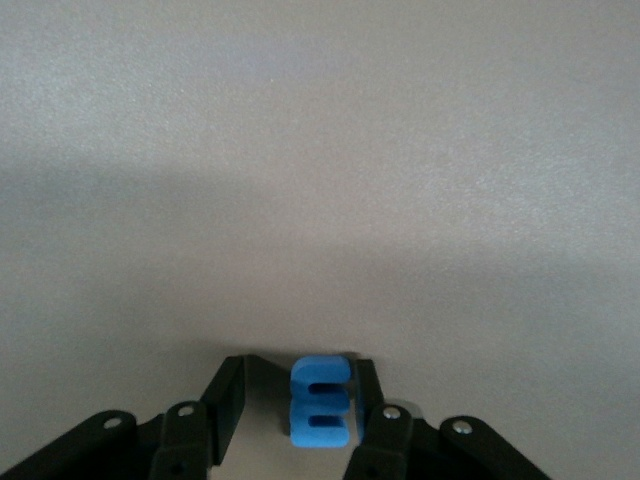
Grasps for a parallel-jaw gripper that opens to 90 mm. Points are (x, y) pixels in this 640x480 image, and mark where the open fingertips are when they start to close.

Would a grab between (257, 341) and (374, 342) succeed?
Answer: No

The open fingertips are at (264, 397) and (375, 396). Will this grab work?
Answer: Yes

